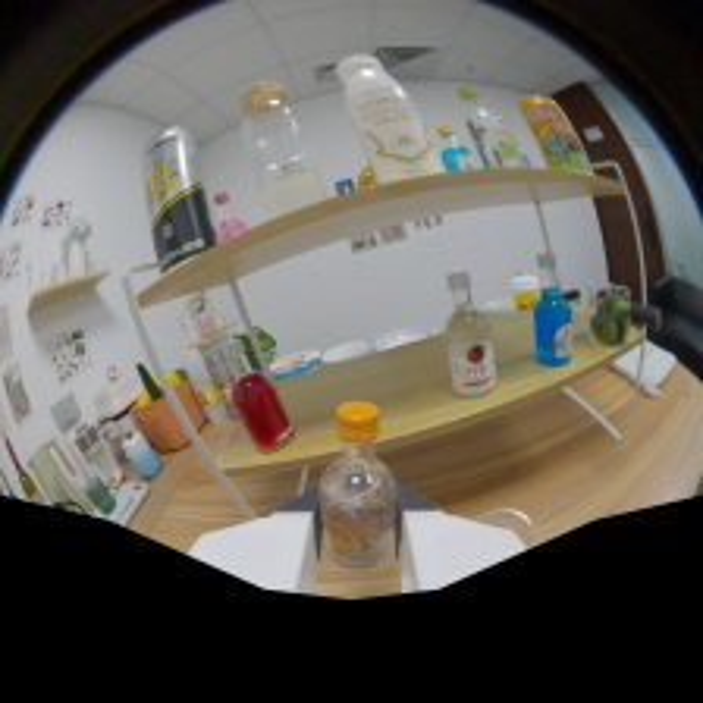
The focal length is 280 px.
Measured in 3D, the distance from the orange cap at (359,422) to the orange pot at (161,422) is 69.1 cm.
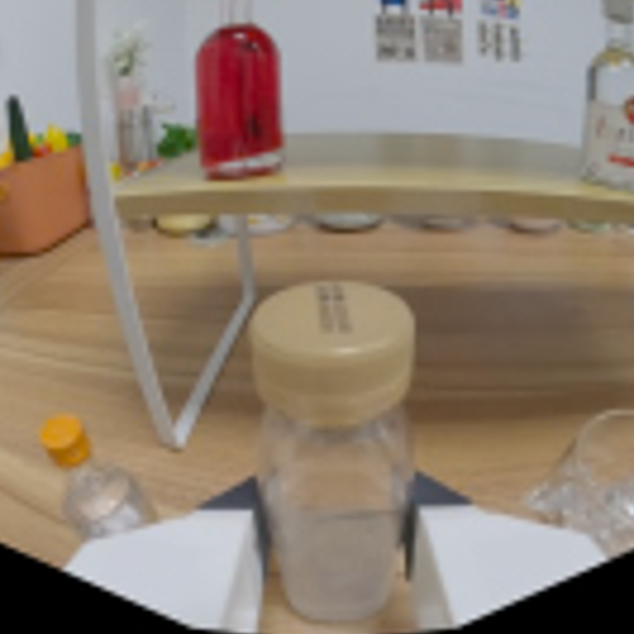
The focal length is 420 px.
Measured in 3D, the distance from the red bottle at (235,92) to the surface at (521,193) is 12.1 cm.
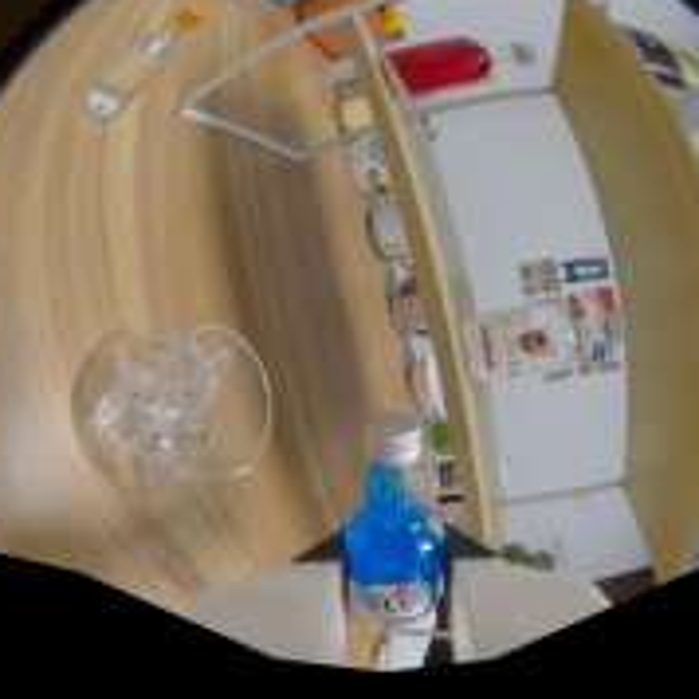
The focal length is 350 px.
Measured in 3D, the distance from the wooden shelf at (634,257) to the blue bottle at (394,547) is 29.3 cm.
